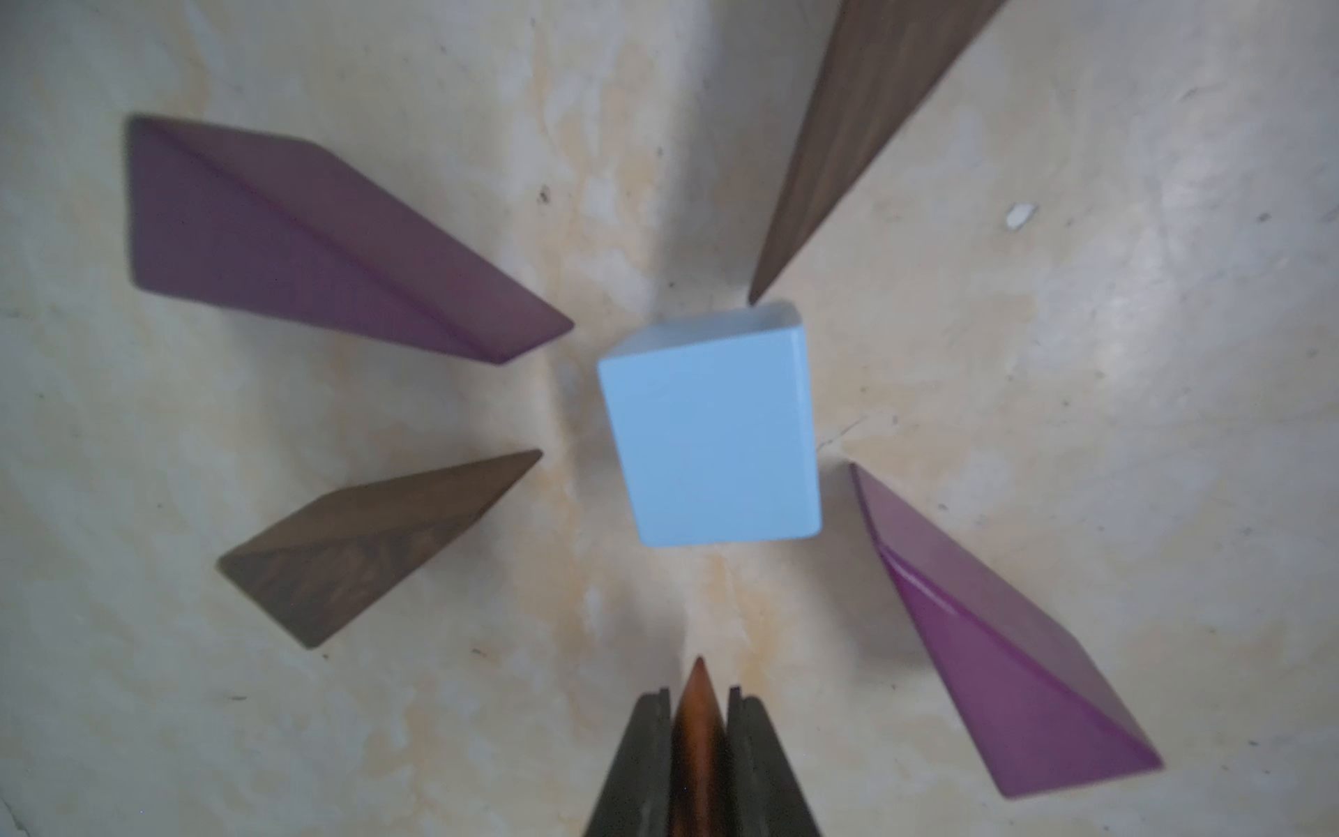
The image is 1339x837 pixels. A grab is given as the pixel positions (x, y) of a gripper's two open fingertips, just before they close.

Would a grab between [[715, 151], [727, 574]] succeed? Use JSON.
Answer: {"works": true}

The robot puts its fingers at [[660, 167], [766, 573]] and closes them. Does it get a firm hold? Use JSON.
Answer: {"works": true}

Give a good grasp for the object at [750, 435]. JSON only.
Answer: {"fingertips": [[591, 416], [870, 380]]}

